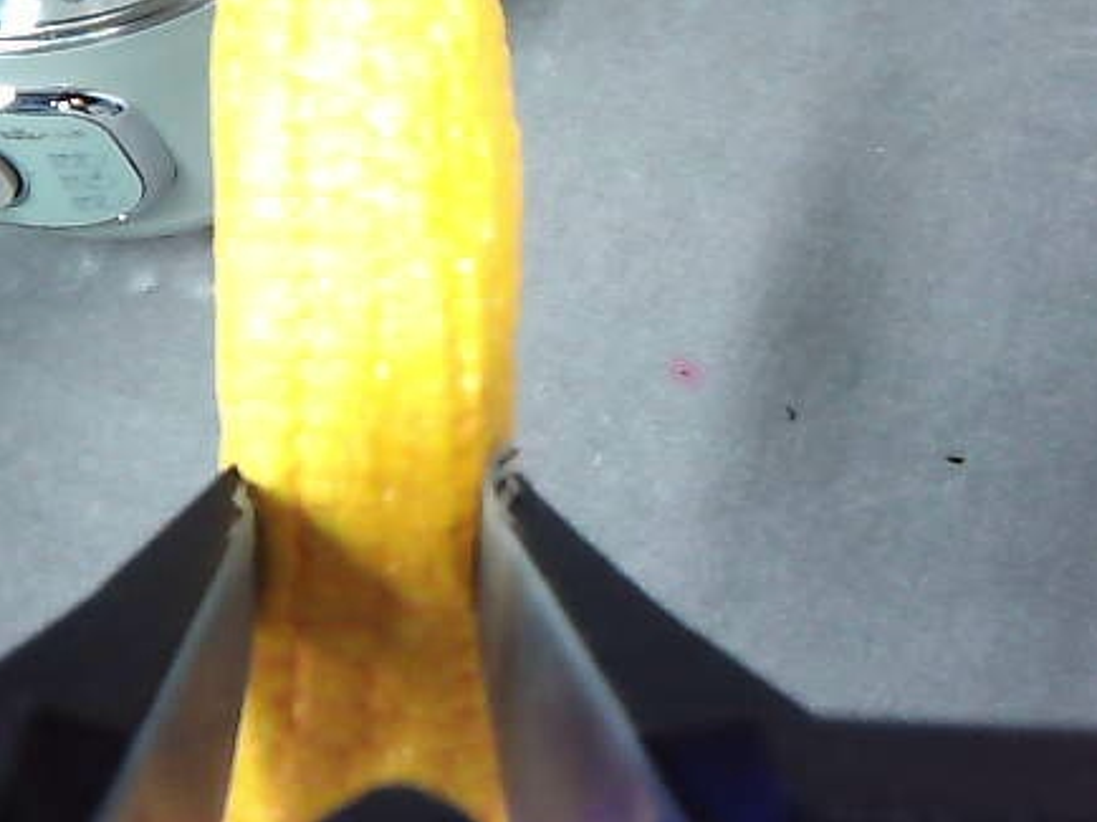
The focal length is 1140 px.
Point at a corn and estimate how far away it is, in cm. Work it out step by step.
Pixel: (365, 132)
Opposite edges: (219, 338), (515, 332)
Apparent size = sqrt((515 - 219)^2 + (338 - 332)^2) = 296 px
True size ≈ 3.2 cm
Depth = focal length * true size / apparent size = 1140 * 3.2 / 296 = 12.3 cm
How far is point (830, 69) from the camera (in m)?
0.440
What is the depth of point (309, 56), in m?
0.116
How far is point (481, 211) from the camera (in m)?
0.118
